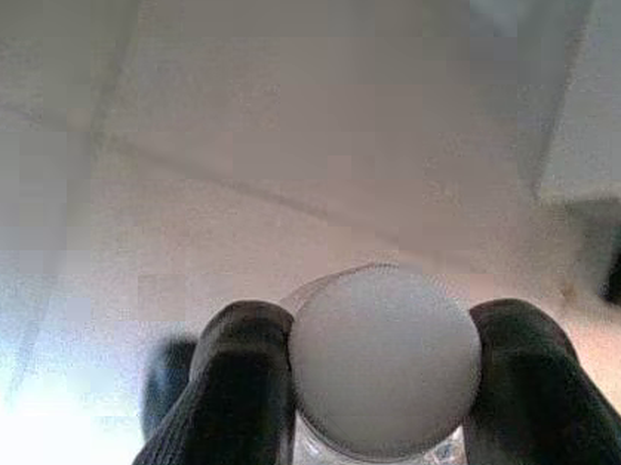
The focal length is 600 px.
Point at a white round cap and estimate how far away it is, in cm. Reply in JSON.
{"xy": [384, 353], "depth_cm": 8.7}
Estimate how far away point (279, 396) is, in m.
0.08
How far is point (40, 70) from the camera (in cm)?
56.1
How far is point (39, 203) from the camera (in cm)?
56.8
